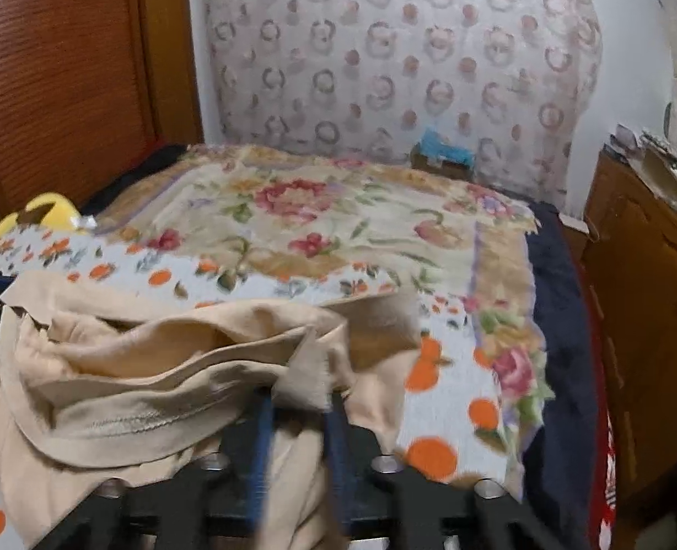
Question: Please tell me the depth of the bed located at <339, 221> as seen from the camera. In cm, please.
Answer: roughly 90.8 centimetres

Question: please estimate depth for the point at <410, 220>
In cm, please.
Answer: roughly 93.2 centimetres

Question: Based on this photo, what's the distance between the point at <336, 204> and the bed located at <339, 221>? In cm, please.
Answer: roughly 10.8 centimetres

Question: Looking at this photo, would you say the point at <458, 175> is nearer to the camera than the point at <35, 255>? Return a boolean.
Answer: false

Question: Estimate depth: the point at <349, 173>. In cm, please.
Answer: roughly 118.1 centimetres

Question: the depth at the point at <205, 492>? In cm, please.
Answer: roughly 6.1 centimetres

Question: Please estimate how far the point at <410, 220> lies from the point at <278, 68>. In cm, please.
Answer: roughly 143.4 centimetres

